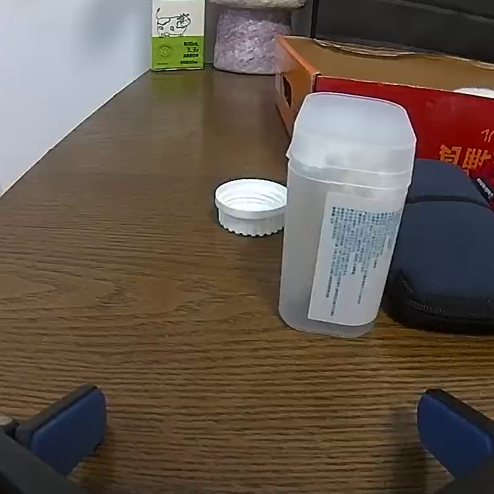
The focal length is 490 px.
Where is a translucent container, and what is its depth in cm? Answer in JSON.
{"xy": [352, 149], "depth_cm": 15.4}
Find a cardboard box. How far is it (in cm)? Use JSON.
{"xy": [468, 132], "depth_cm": 29.4}
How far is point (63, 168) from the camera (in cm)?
32.9
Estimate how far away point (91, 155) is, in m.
0.351
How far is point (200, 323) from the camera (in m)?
0.199
